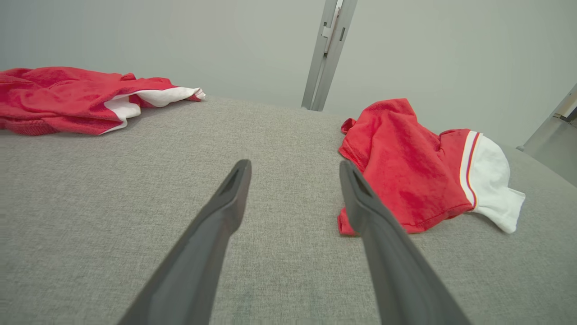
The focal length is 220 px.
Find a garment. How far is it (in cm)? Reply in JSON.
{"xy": [435, 175], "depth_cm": 23.9}
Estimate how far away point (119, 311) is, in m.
0.134
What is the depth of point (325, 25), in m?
0.613
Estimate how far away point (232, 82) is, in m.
0.695
